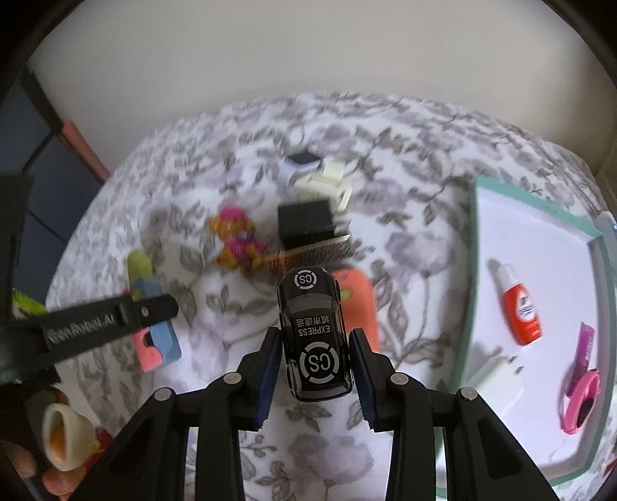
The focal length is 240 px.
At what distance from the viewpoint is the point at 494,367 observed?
0.122 m

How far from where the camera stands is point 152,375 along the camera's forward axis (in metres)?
0.200

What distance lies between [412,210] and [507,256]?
0.113 meters

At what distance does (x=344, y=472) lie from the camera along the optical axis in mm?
134

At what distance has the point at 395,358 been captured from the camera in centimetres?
17.0

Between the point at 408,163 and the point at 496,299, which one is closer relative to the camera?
the point at 496,299

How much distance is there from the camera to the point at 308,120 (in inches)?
13.44

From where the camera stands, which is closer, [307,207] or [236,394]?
[236,394]

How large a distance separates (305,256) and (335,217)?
6.1 centimetres

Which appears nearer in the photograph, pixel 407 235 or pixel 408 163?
pixel 407 235

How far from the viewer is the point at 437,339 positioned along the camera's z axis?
16.8 cm

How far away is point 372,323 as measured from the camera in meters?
0.169

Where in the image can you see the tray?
[472,270]

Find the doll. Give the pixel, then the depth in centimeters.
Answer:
(237, 241), 22.2 centimeters

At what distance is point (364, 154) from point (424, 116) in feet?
0.519

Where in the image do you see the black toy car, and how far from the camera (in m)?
(314,332), 0.102 m

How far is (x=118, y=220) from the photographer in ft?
1.168

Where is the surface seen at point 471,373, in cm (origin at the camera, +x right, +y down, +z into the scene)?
(12.7, 8.1, 14.6)

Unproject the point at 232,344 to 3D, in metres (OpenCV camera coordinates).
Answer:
(-0.073, 0.066, 0.201)

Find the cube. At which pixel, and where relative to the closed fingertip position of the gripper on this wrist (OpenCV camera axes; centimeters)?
(305, 222), offset (-0.8, -8.1, 8.0)

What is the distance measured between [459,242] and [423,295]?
7.0 centimetres

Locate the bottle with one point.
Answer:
(519, 305)
